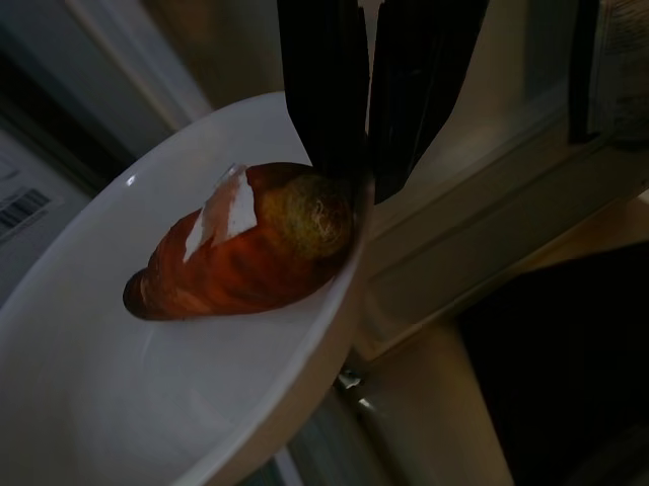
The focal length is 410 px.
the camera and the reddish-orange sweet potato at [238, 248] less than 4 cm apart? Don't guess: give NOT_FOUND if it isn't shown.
no

